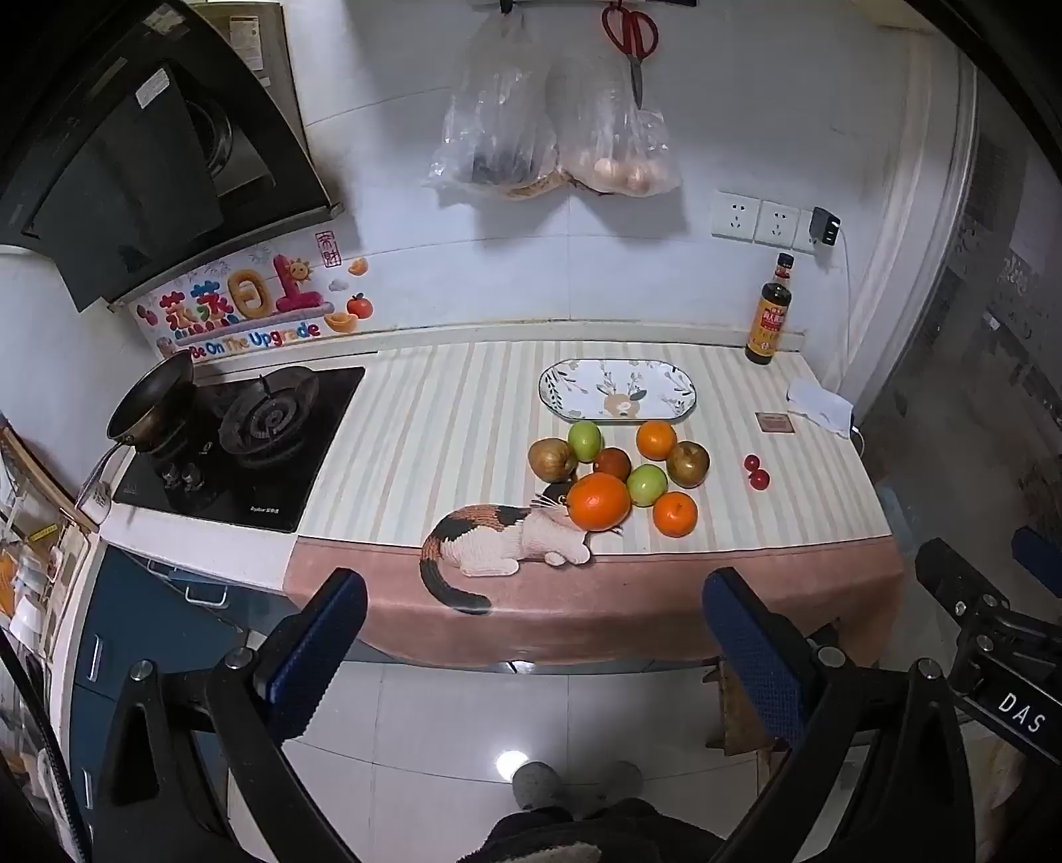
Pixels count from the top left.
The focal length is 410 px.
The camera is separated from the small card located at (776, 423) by 65.3 cm.
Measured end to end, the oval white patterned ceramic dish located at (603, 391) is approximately 27.8 cm.
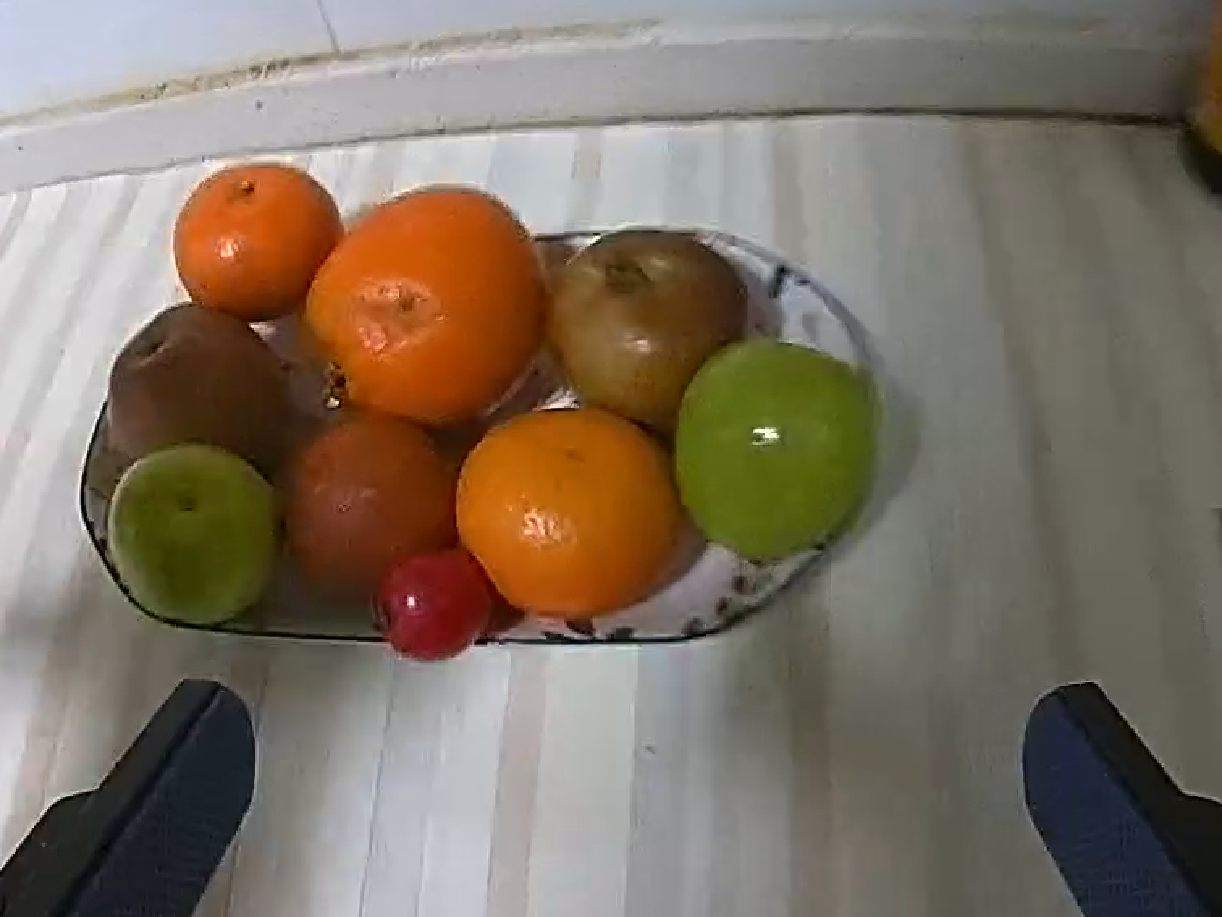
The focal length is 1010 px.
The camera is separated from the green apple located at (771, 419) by 26.1 cm.
